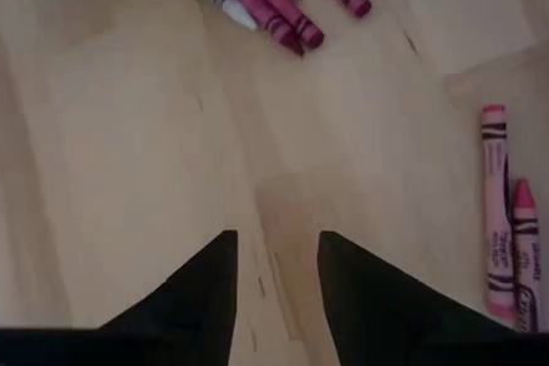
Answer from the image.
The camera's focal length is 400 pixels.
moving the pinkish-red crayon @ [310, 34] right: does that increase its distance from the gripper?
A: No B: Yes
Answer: B
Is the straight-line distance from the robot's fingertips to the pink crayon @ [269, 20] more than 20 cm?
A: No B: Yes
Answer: A
